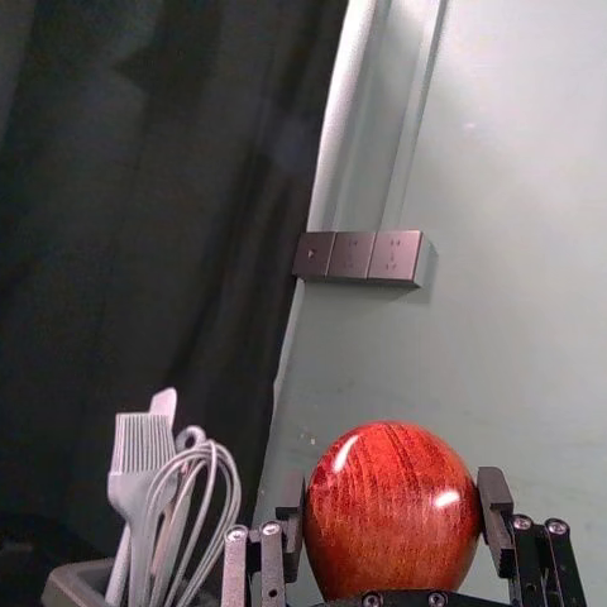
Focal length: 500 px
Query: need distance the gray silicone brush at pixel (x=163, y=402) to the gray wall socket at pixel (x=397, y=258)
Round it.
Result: 0.56 m or so.
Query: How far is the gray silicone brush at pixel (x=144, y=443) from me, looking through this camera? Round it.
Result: Maybe 0.26 m.
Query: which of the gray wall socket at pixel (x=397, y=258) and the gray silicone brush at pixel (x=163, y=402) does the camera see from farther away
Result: The more distant is the gray wall socket.
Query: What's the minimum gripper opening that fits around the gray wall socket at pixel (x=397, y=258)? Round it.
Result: Maybe 0.09 m.
